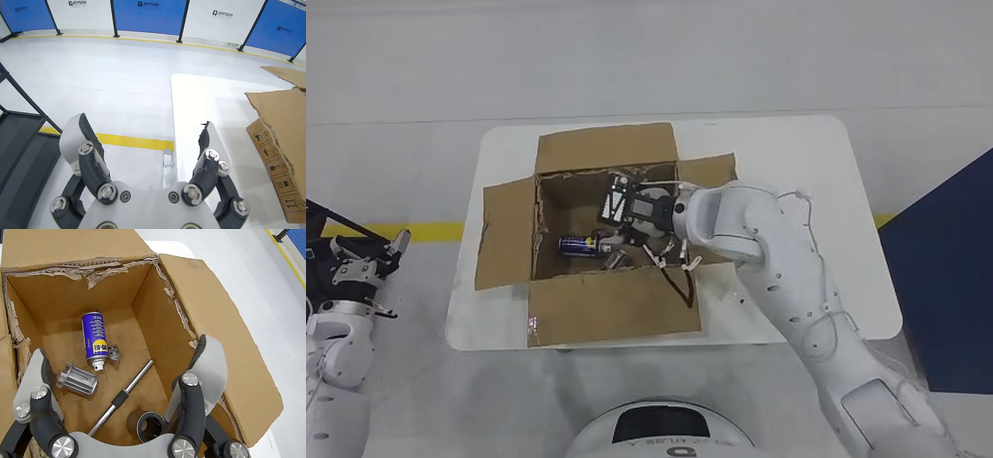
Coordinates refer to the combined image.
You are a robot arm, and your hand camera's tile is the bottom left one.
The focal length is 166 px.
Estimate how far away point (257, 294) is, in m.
1.566
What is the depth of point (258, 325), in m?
1.420
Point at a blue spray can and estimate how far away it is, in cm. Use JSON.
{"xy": [95, 337], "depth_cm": 32.3}
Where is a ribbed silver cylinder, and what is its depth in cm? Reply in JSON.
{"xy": [77, 381], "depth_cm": 28.3}
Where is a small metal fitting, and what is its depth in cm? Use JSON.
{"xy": [115, 353], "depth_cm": 34.3}
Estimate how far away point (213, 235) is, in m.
1.748
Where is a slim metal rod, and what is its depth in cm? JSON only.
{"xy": [125, 395], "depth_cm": 31.8}
